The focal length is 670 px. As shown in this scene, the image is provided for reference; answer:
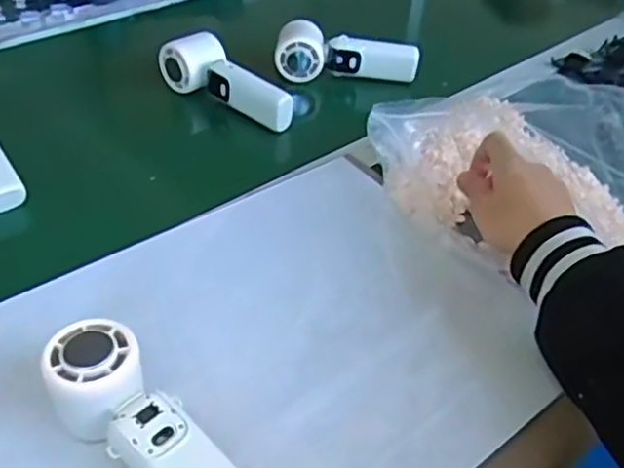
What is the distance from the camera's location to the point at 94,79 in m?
0.969

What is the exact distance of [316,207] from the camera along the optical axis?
0.595 metres

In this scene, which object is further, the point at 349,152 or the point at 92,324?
the point at 349,152

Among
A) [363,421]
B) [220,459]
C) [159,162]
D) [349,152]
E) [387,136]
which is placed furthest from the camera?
[159,162]

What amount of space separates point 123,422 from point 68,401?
36mm

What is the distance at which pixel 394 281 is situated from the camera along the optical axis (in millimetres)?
530

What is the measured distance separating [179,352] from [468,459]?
206 millimetres

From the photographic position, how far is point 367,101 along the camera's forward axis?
2.684ft

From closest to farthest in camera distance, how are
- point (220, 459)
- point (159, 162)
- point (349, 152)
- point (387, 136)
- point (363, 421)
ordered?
point (220, 459), point (363, 421), point (387, 136), point (349, 152), point (159, 162)

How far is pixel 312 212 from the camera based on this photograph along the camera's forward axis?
58.8 centimetres

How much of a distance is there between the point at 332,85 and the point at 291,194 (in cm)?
26.4

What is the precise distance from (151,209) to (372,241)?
58.0 cm

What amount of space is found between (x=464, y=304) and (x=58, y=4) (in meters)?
0.673

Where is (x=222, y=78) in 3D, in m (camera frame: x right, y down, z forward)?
(-0.095, -0.165, 0.712)

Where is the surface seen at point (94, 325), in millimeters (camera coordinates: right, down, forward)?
(-135, 57, 416)

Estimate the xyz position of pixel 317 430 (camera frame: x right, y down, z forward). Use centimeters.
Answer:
(0.3, 12.8, 43.5)

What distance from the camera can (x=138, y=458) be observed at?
37.3cm

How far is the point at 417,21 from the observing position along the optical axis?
1326 mm

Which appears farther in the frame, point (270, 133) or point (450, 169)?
point (270, 133)

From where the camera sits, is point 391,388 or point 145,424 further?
point 391,388

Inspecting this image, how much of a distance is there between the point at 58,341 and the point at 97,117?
2.158 ft

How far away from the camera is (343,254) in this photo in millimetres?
554

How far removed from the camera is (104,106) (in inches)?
39.31
